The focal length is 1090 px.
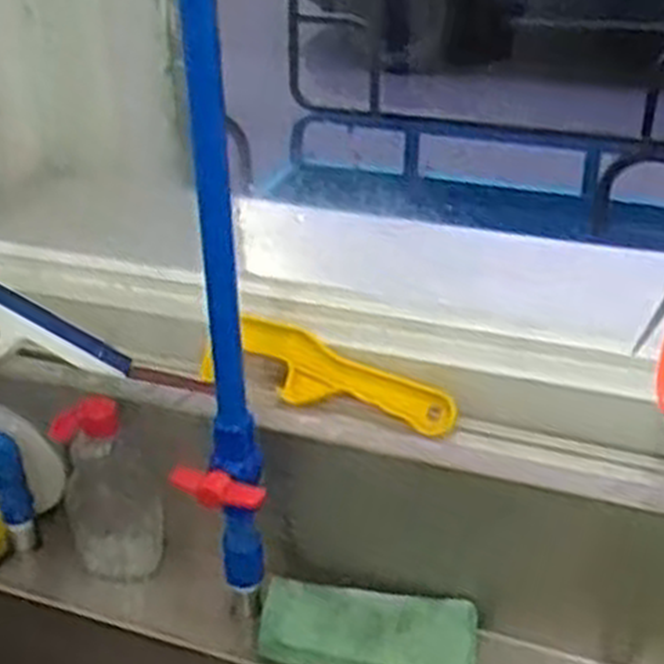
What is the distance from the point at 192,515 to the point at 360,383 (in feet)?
0.563

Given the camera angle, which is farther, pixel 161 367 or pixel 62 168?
pixel 62 168

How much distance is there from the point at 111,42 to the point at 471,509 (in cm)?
73.4

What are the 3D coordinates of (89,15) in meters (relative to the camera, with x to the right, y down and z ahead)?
(-0.270, -0.350, 1.212)

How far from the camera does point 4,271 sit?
85.1cm

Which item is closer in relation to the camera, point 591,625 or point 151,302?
point 591,625

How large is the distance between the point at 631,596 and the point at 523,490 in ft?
0.339

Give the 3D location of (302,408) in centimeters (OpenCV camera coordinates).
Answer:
(-2.2, 5.8, 80.9)

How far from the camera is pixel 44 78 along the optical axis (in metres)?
1.222

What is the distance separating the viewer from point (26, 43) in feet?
3.940

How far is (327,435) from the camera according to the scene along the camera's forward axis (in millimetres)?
760

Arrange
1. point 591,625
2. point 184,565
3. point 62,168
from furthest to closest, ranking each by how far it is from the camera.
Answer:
point 62,168 > point 184,565 > point 591,625

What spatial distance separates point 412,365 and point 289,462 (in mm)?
114

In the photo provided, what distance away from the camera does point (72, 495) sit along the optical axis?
32.52 inches

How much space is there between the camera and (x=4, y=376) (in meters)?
0.854

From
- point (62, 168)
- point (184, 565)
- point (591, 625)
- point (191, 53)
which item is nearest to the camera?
point (191, 53)

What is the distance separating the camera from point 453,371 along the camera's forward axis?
791mm

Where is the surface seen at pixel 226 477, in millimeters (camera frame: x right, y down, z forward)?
(-71, 99, 723)

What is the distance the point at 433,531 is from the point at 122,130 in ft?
2.279

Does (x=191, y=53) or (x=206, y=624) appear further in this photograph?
(x=206, y=624)

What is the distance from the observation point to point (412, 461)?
2.482 ft

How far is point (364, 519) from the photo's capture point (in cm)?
78.8

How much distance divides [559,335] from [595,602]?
0.200 m
